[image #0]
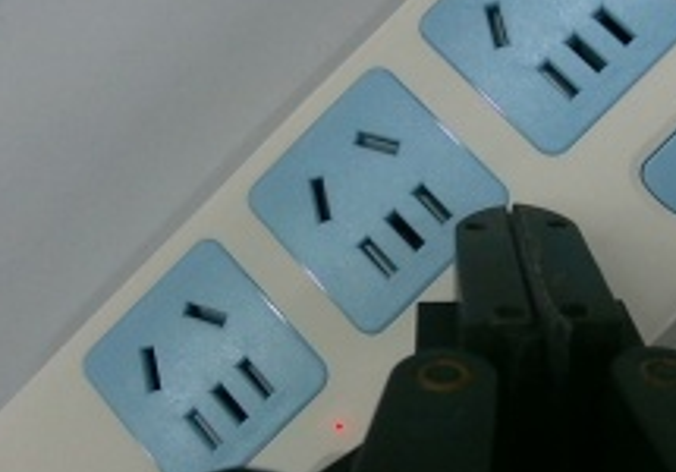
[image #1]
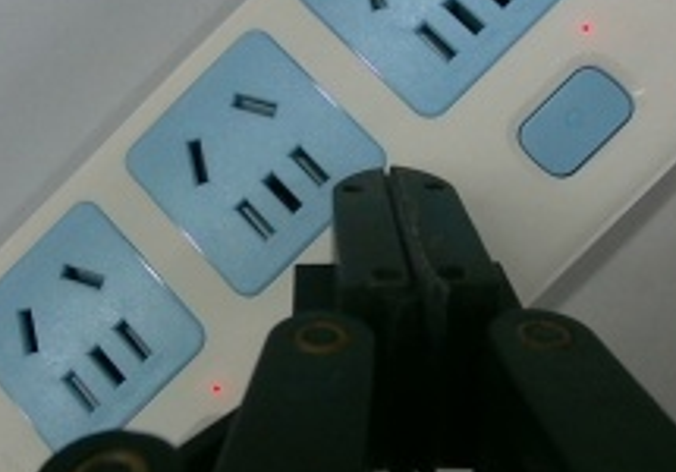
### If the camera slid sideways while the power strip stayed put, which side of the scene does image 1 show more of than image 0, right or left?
right

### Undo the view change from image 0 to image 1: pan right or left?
left

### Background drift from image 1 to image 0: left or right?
right

